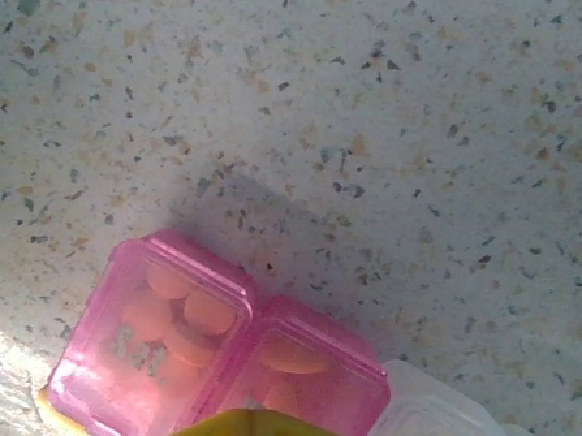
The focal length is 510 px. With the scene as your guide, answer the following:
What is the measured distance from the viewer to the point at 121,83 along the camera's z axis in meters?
0.109

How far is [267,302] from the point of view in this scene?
0.111 metres

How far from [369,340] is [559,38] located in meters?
0.073

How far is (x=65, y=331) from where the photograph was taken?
11.4cm

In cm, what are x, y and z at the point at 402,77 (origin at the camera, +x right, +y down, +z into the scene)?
(2.3, -2.9, 10.9)

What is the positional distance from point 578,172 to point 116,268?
0.097 metres

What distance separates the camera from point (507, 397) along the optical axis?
0.116m

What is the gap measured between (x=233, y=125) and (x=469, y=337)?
0.069 metres

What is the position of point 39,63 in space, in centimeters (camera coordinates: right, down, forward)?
(-5.5, -3.4, 10.8)

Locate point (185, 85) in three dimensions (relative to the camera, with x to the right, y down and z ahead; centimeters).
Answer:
(-2.3, -2.8, 10.9)

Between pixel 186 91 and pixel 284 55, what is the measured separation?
0.022 m

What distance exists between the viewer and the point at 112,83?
0.358ft

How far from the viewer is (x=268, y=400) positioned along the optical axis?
0.312ft

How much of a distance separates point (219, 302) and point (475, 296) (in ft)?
0.187

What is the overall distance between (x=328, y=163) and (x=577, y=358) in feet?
0.227

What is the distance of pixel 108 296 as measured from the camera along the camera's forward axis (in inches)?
3.86

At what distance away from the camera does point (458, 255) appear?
113mm

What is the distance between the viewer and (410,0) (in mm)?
108
